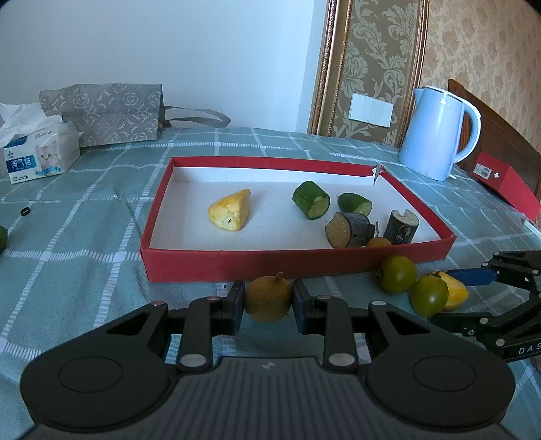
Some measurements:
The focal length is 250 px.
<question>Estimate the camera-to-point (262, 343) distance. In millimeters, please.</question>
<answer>148</answer>
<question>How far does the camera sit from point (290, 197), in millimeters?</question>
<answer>312</answer>
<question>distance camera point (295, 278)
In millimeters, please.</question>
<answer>197</answer>
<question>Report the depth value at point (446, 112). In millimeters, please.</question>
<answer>458</answer>
